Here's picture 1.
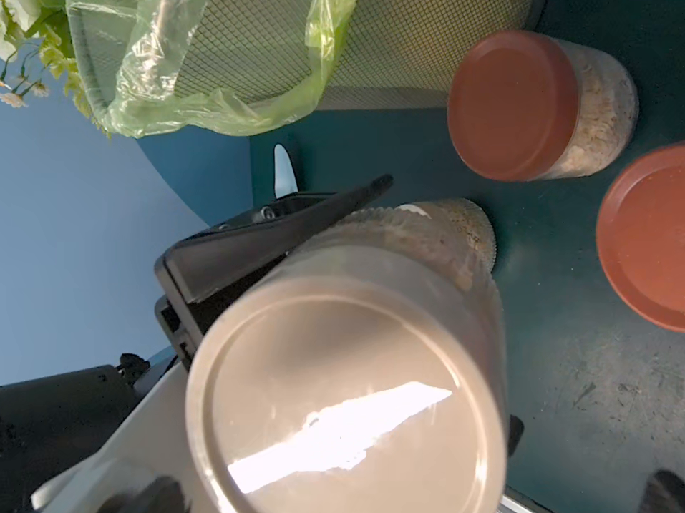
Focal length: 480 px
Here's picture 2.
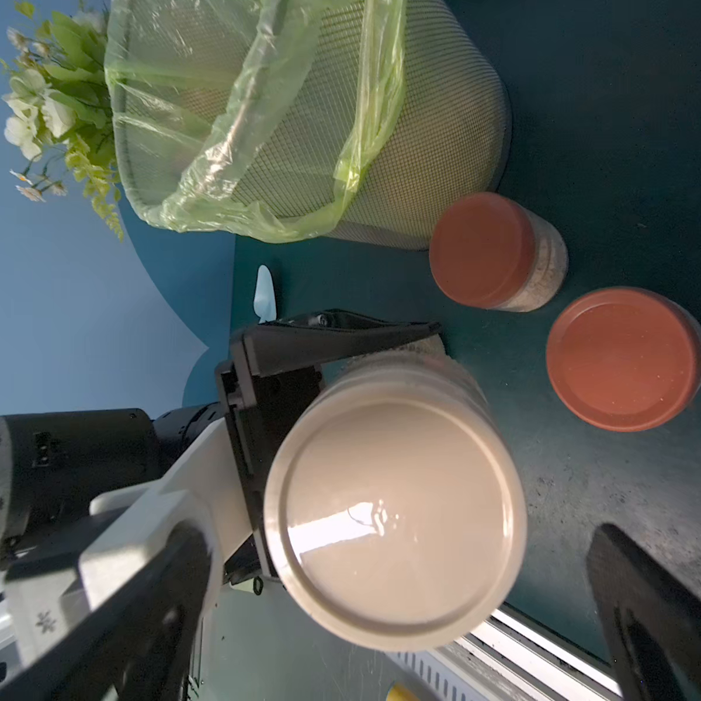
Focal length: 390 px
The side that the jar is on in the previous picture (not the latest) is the right.
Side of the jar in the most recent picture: right.
